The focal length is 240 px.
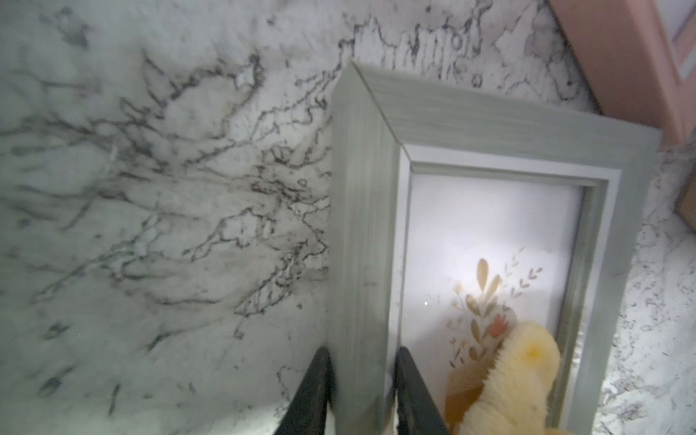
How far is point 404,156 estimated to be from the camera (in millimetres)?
69

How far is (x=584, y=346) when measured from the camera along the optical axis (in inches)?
4.41

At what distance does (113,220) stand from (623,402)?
28.5 cm

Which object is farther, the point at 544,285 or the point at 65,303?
the point at 544,285

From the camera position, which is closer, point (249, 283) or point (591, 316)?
point (249, 283)

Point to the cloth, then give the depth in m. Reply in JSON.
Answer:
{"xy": [516, 376], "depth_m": 0.097}

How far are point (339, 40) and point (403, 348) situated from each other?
0.093 meters

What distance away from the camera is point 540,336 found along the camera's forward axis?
106 millimetres

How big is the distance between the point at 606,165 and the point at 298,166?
0.117 meters

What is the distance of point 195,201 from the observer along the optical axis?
0.070 metres

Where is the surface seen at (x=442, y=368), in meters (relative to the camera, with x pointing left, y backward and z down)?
(-0.037, -0.101, 0.058)

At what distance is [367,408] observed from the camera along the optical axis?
73 mm

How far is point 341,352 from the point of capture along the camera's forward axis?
77mm

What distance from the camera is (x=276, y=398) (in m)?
0.087

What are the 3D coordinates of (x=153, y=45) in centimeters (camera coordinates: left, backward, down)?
(5.0, -6.1, -4.1)

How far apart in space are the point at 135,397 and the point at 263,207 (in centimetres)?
6.6

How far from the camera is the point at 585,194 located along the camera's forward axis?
10.7 centimetres

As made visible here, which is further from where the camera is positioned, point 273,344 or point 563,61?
point 563,61
